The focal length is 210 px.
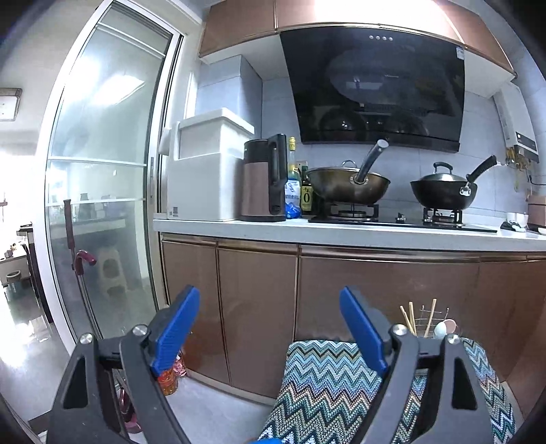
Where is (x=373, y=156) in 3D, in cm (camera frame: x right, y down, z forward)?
(26.7, -18.9, 47.2)

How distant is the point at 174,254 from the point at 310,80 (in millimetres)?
931

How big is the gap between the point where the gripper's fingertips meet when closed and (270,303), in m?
0.514

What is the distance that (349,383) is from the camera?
36.8 centimetres

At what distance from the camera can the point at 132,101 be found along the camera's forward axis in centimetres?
68.8

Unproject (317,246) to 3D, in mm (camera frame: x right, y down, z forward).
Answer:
(123, 44, 538)

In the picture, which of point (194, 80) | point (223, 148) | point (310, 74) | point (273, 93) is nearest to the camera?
point (223, 148)

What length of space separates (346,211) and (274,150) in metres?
0.397

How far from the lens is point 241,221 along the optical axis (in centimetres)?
66.4

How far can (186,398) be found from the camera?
2.285 feet

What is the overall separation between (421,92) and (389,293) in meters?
0.786

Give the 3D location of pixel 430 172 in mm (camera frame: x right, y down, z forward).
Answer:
(856, -307, 850)

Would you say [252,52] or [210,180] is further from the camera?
[252,52]

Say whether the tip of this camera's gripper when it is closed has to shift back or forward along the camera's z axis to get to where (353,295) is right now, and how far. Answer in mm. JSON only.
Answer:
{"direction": "back", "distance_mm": 27}

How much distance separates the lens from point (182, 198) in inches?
26.60

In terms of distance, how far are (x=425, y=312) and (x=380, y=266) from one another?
0.723 ft

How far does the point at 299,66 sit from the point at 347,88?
0.818 ft

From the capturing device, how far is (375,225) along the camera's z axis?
0.557 metres

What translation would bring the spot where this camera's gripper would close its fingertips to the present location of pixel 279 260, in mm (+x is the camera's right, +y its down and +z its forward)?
(26, 50, 449)

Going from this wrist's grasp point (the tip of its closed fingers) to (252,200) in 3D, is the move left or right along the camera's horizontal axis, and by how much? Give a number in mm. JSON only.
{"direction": "left", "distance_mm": 56}

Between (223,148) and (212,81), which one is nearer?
(223,148)

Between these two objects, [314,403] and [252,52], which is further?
[252,52]

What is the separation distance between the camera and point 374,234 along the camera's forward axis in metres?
0.476

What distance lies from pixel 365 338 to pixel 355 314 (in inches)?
0.62

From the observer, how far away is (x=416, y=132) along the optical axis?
77.3 centimetres

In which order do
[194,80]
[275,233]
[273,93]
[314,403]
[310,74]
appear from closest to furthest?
[314,403]
[275,233]
[310,74]
[194,80]
[273,93]

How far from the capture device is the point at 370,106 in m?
0.656
